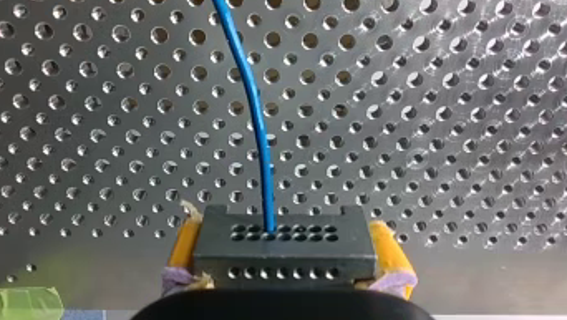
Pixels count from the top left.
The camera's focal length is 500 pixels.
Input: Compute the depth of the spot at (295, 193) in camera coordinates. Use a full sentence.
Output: In camera coordinates, the spot at (295, 193) has a depth of 314 mm.
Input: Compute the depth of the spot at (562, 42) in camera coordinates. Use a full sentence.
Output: In camera coordinates, the spot at (562, 42) has a depth of 273 mm.
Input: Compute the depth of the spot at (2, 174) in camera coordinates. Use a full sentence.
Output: In camera coordinates, the spot at (2, 174) has a depth of 302 mm.
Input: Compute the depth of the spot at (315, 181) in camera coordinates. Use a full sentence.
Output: In camera coordinates, the spot at (315, 181) has a depth of 314 mm.
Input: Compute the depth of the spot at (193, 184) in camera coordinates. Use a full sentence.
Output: In camera coordinates, the spot at (193, 184) has a depth of 309 mm.
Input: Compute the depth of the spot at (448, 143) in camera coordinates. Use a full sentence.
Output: In camera coordinates, the spot at (448, 143) has a depth of 300 mm.
